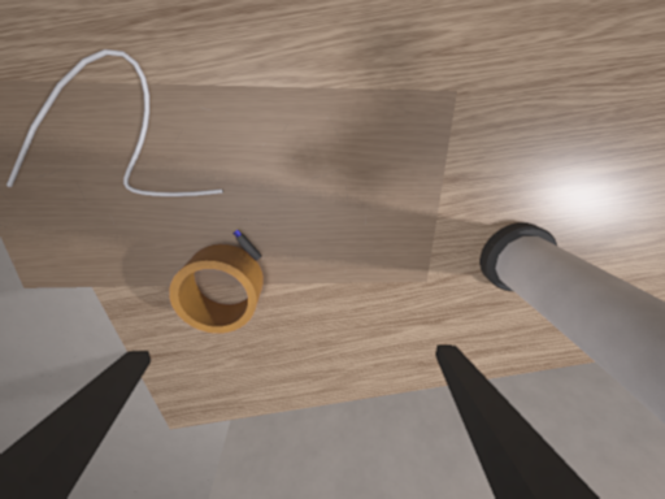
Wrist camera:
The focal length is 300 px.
In the tool frame, the up-or-down offset from the tool line to the spot at [108, 82] is four inches up.
Seen from the wrist camera, the plug is offset from the fingertips by three inches left.
Along its own axes, the gripper should go toward the spot at [404, 387] by five inches right and twelve inches down.
Depth-wise, along the approach, the spot at [108, 82] lies in front of the fingers by ten inches.
